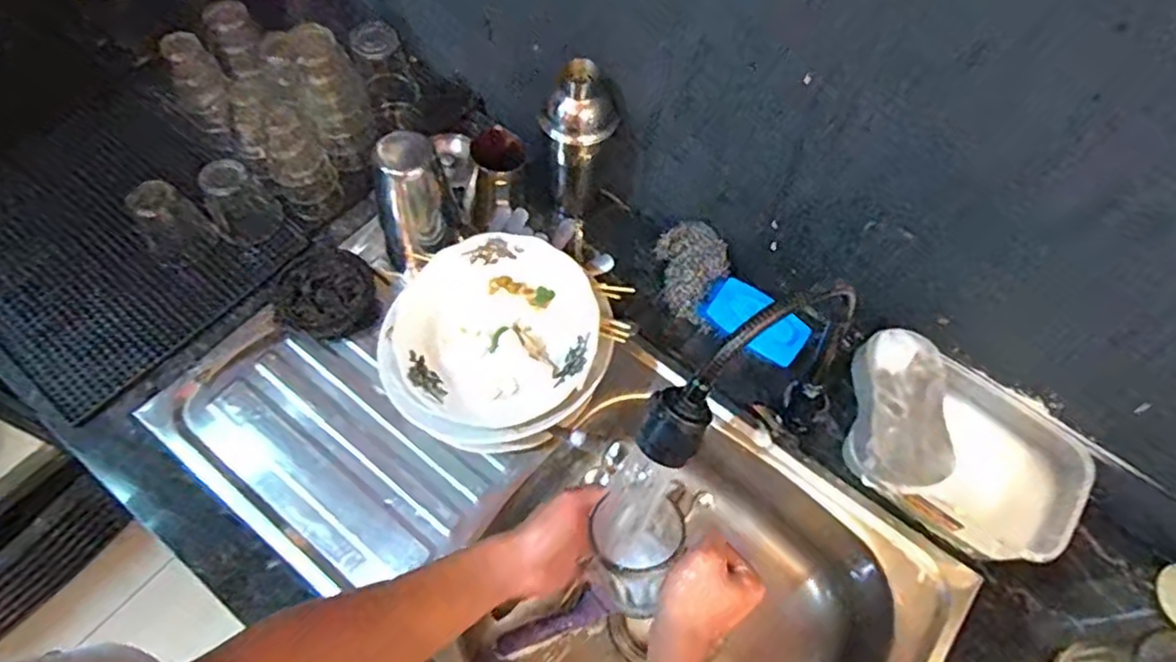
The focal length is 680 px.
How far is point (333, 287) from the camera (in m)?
0.726
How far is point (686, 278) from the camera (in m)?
0.750
